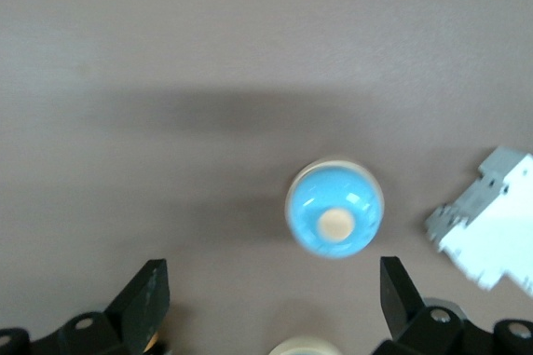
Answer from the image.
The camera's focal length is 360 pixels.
Q1. Give me the width of the blue bell, please. In cm, please. Answer in JSON.
A1. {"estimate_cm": 6.2}

Q2. Please report the distance between the lens and the white breaker module. In cm, please. Answer in JSON.
A2. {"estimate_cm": 21.1}

Q3. Give me the range from the camera to the blue bell. In cm, please. Answer in JSON.
A3. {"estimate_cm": 21.4}

